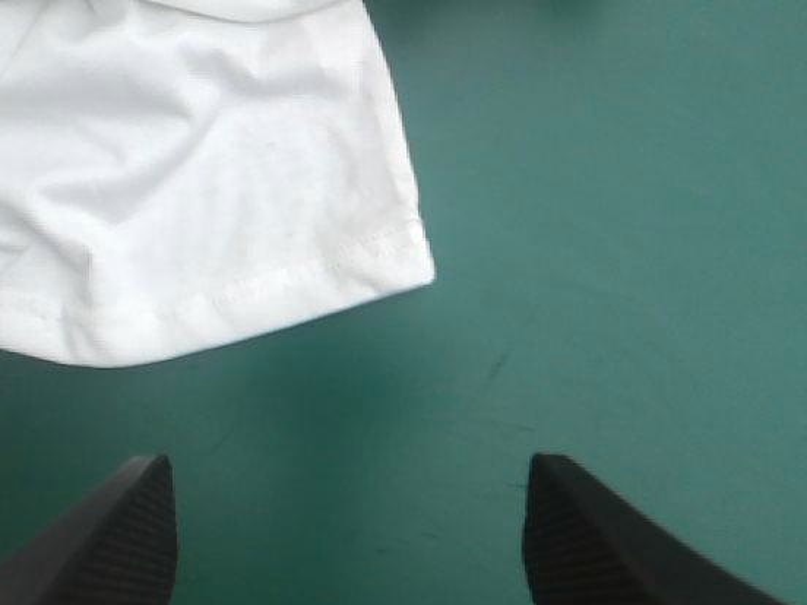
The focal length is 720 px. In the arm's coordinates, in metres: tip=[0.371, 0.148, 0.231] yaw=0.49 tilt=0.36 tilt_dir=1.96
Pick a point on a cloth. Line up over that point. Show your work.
Cloth: at (116, 181)
Going straight down, the gripper lands at: (324, 403)
Error right in the picture ≈ -0.074 m
Error up in the picture ≈ 0.077 m
Picture right, in the arm's axes = (cos(yaw), sin(yaw)) = (cos(0.49), sin(0.49)) = (0.882, 0.471)
Picture up, in the arm's axes = (-sin(yaw), cos(yaw)) = (-0.471, 0.882)
Move = error right × picture right + error up × picture up = -0.074 × (0.882, 0.471) + 0.077 × (-0.471, 0.882) = (-0.102, 0.033) m
Target = tip + move = (0.371, 0.148) + (-0.102, 0.033) = (0.269, 0.181) m
Length of the move = √((-0.102)² + 0.033²) = 0.107 m
Lined up before moving (within 0.02 m)? 0.107 ≥ 0.02, so no
